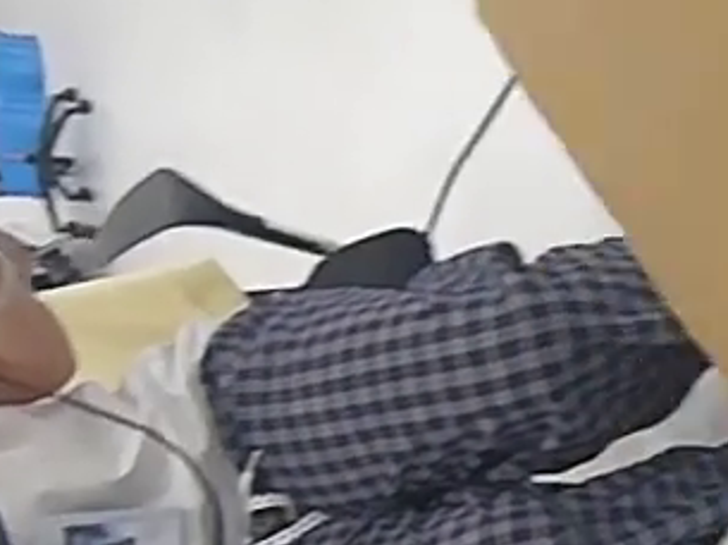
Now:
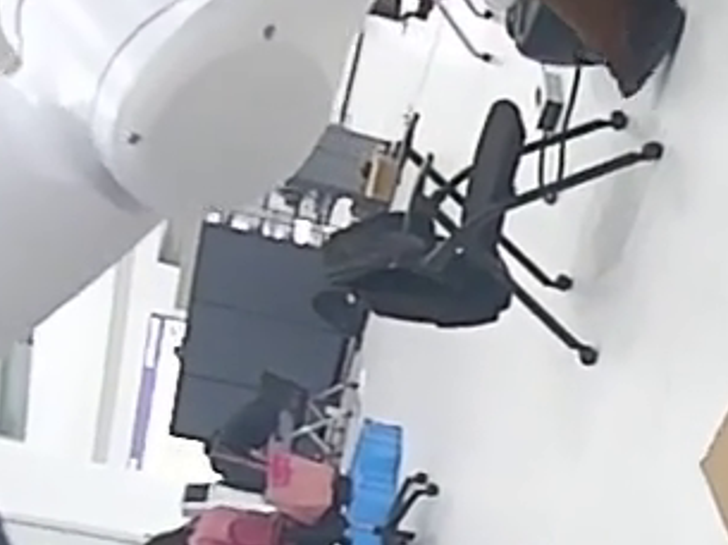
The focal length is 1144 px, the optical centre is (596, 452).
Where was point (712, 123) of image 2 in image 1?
out of view
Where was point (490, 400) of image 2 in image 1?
out of view
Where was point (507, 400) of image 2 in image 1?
out of view
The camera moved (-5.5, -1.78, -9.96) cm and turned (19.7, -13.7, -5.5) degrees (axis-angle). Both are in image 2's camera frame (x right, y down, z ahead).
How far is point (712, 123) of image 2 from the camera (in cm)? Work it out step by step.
Same point in image 1: out of view, so can't triangulate
Depth by eye ≈ 267.5 cm
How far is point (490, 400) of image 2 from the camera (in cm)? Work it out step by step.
Same point in image 1: out of view, so can't triangulate
Depth by eye ≈ 397.2 cm
